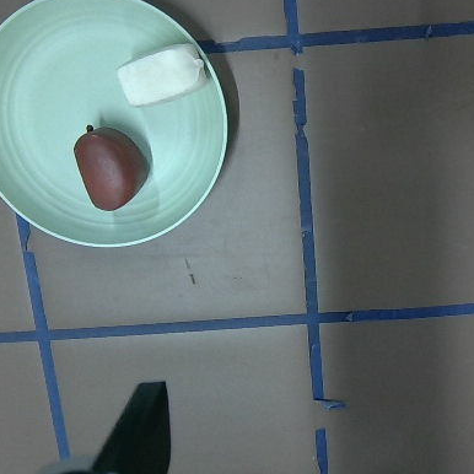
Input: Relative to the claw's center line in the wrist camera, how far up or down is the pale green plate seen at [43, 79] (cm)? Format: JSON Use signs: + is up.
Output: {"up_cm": 11.3}
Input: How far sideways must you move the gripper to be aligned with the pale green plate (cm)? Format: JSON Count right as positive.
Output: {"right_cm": -21.4}
